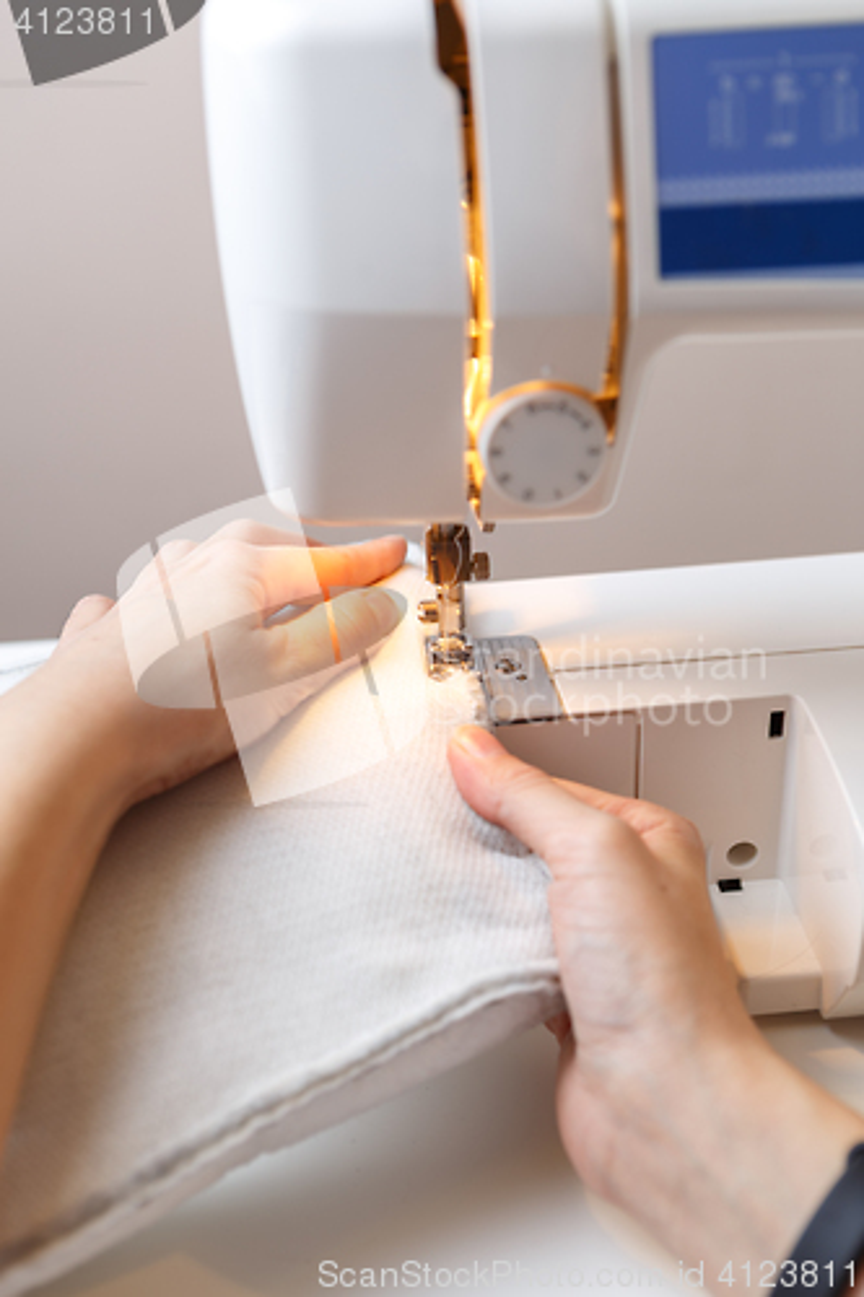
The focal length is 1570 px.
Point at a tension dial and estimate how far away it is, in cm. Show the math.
Pixel: (543, 447)
Opposite edges: (483, 460), (605, 434)
Size in the image = sqrt((605 - 483)**2 + (460 - 434)**2) = 125 px
Actual size ~ 3.7 cm
Distance = focal length * actual size / size in the image = 1570 * 3.7 / 125 = 46.5 cm
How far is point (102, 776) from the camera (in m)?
0.469
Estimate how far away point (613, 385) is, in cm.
46.2
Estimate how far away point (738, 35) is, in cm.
42.1
